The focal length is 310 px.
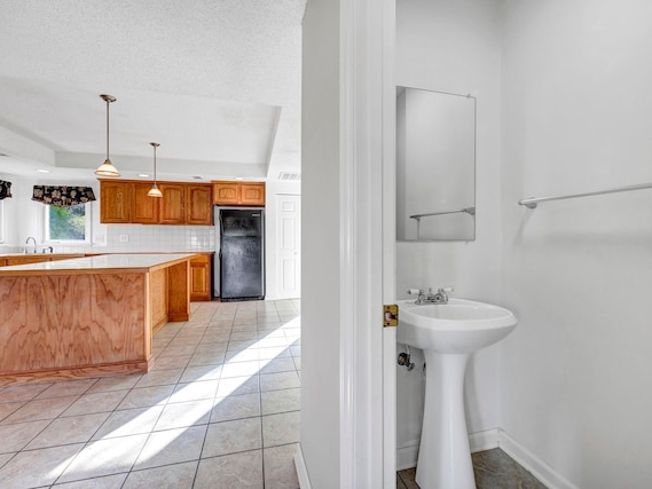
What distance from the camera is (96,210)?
5.73 m

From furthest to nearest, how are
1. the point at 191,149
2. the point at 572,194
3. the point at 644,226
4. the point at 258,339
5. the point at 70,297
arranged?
the point at 191,149 → the point at 258,339 → the point at 70,297 → the point at 572,194 → the point at 644,226

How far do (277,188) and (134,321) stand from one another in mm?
3597

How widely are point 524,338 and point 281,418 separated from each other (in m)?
1.50

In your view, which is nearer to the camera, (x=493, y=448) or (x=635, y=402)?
(x=635, y=402)

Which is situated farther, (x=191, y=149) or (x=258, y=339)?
(x=191, y=149)

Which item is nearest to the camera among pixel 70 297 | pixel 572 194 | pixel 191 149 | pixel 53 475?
pixel 572 194

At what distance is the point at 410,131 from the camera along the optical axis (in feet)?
4.98

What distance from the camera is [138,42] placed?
6.03 feet

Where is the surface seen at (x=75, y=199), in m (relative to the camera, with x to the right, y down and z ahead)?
(-4.30, -0.77, 5.45)

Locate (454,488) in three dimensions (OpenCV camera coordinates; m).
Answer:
(0.53, 1.00, 1.26)

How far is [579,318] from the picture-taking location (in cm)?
127

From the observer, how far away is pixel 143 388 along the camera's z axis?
2373 millimetres

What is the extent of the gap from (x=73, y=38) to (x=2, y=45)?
48 centimetres

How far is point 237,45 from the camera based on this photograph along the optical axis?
6.02 ft

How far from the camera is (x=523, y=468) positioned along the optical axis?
147 cm

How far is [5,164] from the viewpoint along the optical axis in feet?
14.4

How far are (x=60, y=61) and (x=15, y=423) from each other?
2.29 meters

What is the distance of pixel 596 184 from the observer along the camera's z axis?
1.22 meters

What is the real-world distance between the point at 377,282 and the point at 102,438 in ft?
6.47

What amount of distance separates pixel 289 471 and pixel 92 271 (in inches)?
79.0

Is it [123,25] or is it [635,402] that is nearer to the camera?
[635,402]

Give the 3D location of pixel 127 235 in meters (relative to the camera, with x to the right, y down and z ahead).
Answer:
(-3.63, -0.17, 5.80)
